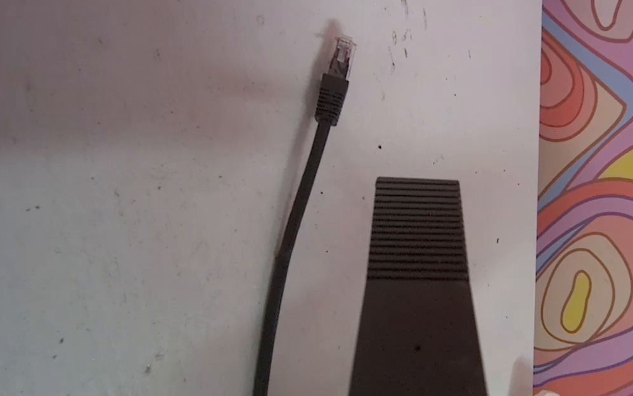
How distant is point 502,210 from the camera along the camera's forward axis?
42.5 cm

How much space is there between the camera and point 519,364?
50.9cm

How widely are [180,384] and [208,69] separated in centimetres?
11.9

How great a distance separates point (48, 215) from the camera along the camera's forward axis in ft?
0.504

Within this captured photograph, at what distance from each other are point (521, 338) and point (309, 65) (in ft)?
1.496

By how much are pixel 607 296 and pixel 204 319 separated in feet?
1.849

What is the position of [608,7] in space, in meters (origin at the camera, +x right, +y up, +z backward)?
(0.365, 0.225, -0.465)

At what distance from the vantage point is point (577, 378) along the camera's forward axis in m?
0.573

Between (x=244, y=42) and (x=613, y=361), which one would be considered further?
(x=613, y=361)

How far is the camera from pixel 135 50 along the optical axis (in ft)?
0.544

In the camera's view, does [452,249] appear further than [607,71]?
No

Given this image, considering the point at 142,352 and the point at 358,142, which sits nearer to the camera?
the point at 142,352

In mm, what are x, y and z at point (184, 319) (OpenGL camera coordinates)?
(-50, -45, -187)

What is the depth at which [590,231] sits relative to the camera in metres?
0.524

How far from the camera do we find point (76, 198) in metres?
0.159

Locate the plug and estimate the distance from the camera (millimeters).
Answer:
(337, 63), 222 millimeters

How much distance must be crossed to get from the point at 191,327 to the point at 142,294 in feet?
0.083

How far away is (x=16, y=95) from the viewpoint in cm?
14.6
